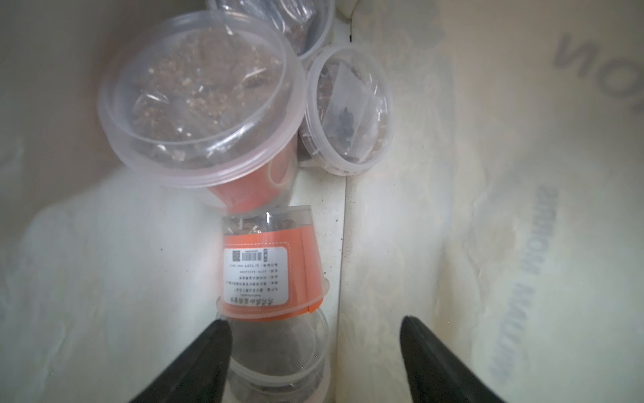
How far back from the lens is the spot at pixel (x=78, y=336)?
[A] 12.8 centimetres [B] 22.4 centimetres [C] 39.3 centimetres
A
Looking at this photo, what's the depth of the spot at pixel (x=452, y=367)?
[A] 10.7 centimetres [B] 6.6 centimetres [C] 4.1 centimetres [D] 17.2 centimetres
B
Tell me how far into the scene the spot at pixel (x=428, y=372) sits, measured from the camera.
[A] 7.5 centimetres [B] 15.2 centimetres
A
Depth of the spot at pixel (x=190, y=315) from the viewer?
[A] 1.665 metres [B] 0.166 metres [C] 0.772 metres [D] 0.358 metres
B
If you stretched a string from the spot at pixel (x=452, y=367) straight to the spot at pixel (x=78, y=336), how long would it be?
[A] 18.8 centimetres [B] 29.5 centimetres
A
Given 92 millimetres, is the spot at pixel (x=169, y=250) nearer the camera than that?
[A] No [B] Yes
A
